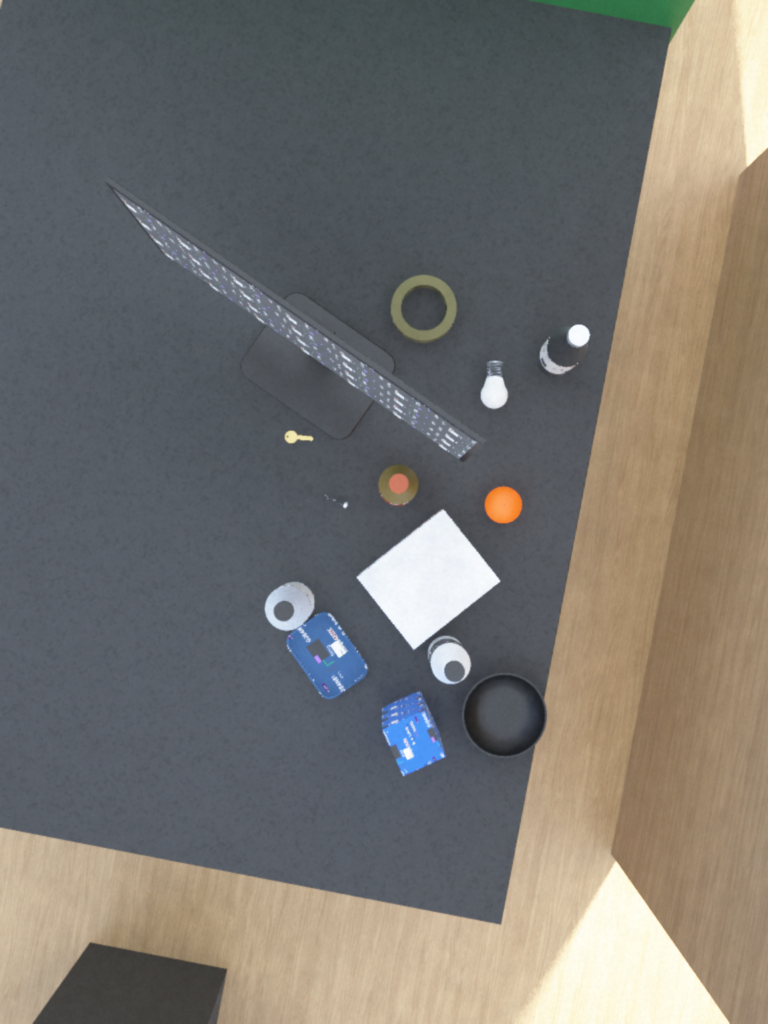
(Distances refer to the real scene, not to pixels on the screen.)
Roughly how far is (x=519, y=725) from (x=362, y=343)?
26.91 inches

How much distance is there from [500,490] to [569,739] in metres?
0.901

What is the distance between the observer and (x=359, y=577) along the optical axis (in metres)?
1.755

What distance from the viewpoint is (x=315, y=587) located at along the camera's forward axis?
72.58 inches

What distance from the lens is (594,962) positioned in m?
2.476

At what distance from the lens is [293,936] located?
2477 mm

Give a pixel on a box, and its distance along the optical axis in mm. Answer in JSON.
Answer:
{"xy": [412, 733], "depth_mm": 1640}

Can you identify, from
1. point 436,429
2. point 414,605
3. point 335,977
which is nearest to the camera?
point 436,429

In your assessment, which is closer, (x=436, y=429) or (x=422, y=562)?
(x=436, y=429)

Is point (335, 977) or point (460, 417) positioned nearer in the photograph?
point (460, 417)

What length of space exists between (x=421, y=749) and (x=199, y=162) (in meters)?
1.025

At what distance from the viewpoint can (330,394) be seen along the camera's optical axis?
183.8 cm

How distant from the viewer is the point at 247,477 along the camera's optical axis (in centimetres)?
184.6

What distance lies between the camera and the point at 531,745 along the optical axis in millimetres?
1805

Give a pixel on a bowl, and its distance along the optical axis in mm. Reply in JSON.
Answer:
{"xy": [504, 715], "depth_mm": 1836}

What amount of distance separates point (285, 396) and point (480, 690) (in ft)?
1.910

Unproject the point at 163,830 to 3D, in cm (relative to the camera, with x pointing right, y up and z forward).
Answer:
(-36.5, -52.7, 183.7)

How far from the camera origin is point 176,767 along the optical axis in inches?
72.40

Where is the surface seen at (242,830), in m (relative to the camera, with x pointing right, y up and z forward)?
(-0.234, -0.527, 1.837)
